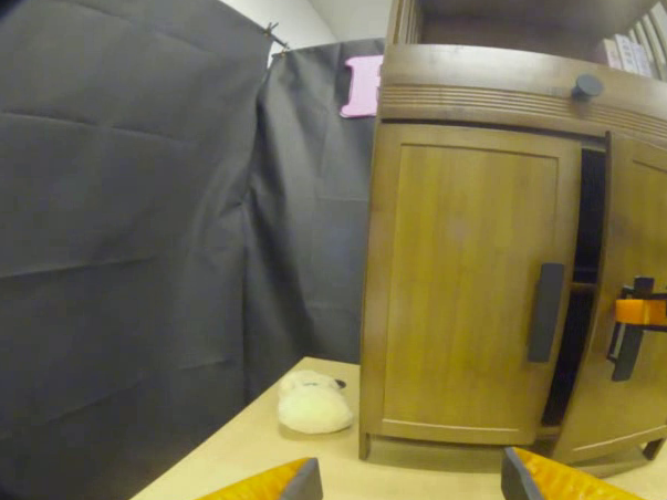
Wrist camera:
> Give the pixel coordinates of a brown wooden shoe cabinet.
(469, 96)
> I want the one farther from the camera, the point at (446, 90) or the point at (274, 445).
The point at (274, 445).
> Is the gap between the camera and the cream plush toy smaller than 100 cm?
Yes.
